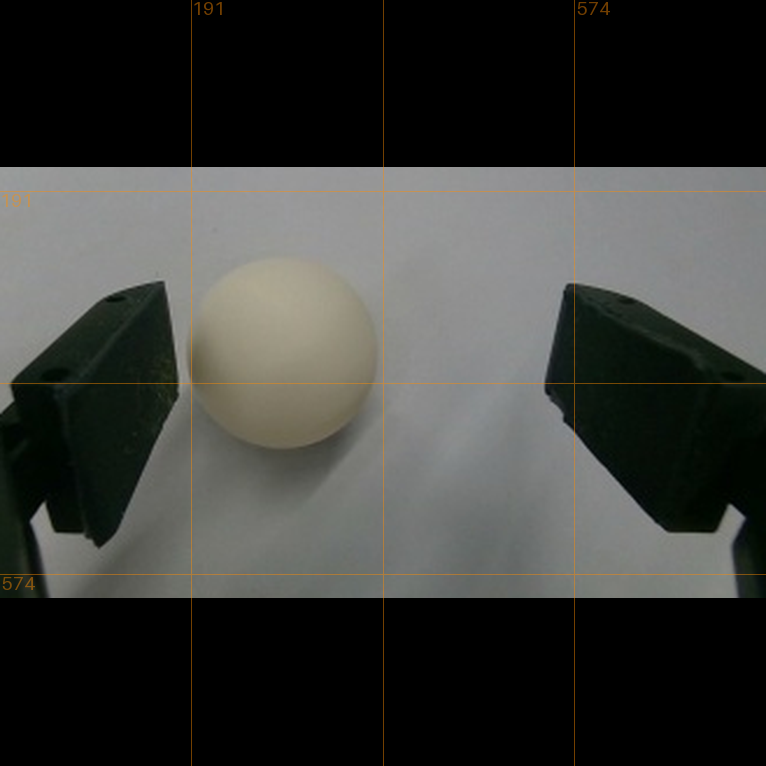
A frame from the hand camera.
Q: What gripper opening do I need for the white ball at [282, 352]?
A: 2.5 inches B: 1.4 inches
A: B
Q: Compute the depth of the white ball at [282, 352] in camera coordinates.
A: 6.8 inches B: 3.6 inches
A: B
